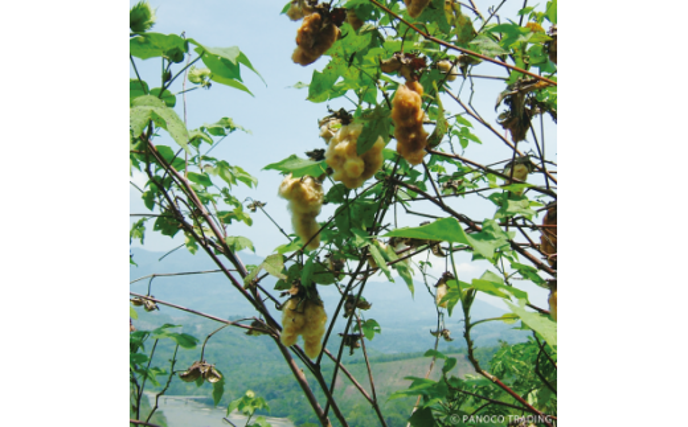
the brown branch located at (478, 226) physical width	0.007 m
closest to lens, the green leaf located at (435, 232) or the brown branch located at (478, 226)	the green leaf
